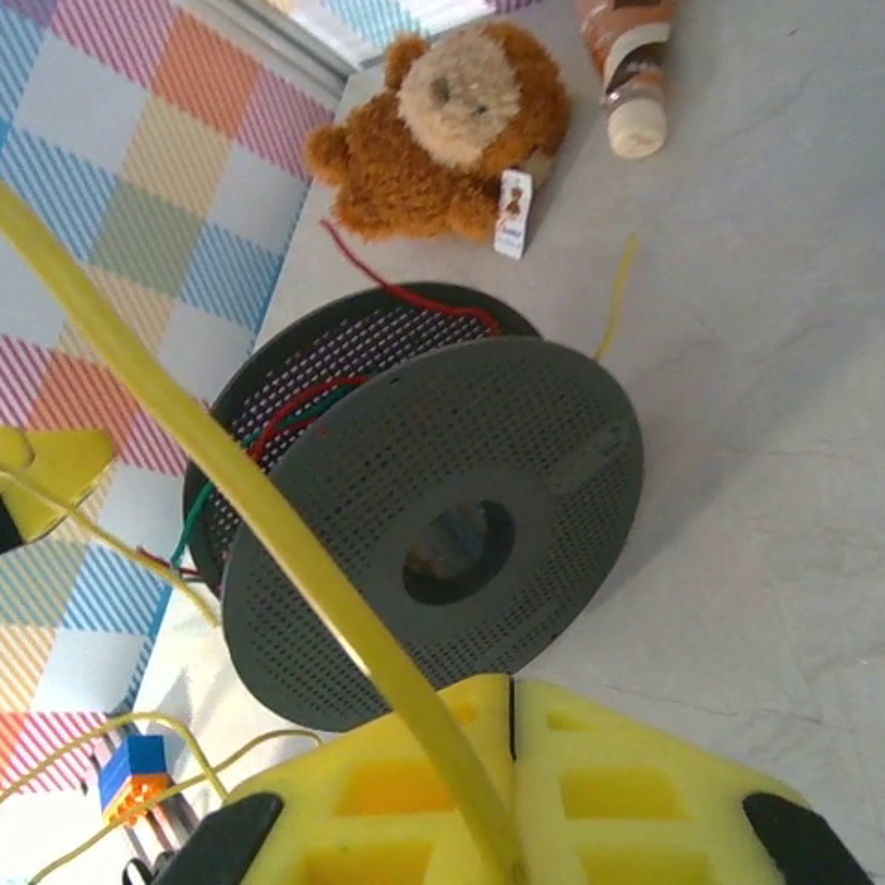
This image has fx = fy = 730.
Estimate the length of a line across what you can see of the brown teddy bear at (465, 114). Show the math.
True span ≈ 17.7 cm
Endpoints: (360, 233), (533, 39)
Span in the image = √((533 − 360)² + (233 − 39)²) = 260 px
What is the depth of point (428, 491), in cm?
25.9
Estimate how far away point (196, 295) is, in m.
0.746
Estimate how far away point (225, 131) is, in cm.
73.8
